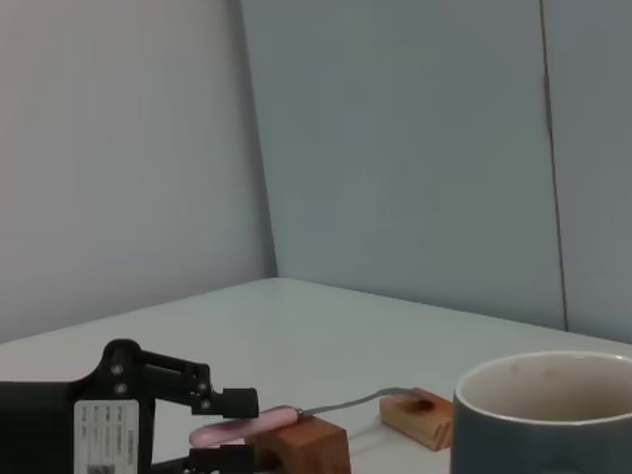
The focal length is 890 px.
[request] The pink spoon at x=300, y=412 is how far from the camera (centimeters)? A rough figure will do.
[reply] 49 centimetres.
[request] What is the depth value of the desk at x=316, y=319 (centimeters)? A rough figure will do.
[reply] 81 centimetres.
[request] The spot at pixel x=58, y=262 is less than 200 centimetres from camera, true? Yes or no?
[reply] Yes.
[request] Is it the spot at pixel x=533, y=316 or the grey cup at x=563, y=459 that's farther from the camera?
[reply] The spot at pixel x=533, y=316.
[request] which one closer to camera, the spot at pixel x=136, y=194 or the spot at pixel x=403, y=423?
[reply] The spot at pixel x=403, y=423.
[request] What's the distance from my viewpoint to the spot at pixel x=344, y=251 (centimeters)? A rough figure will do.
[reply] 90 centimetres.
